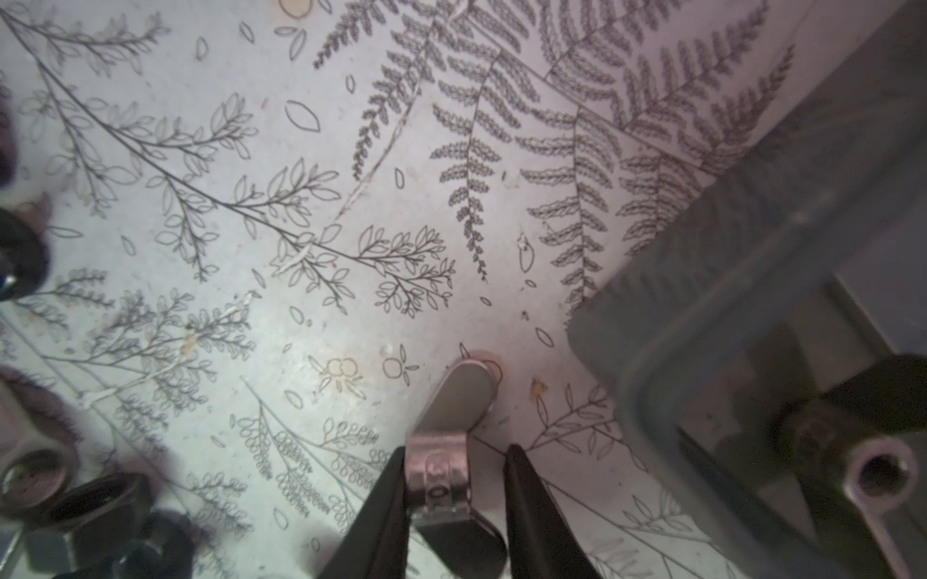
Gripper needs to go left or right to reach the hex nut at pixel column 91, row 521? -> left
